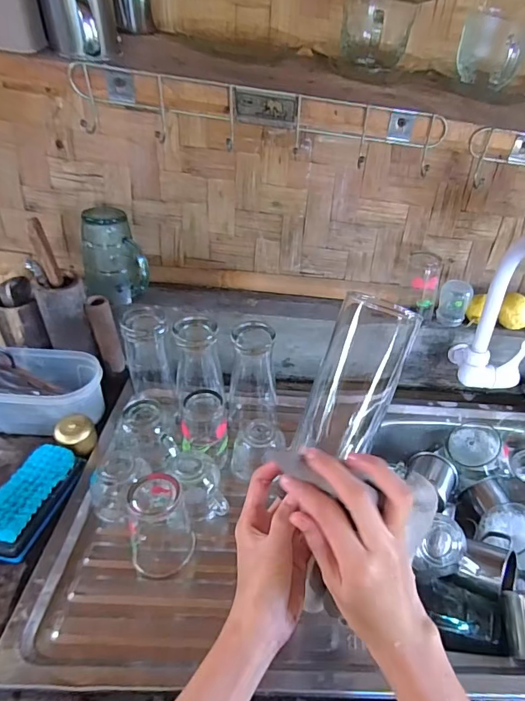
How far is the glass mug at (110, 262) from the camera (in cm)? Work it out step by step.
Opposite edges: (108, 205), (119, 307)
Actual span ≈ 14.7 cm
Span in the image = √((119 - 108)² + (307 - 205)²) = 103 px
Focal length ≈ 450 px
Distance from the camera = focal length × actual span / span in the image = 450 × 14.7 / 103 = 64.2 cm
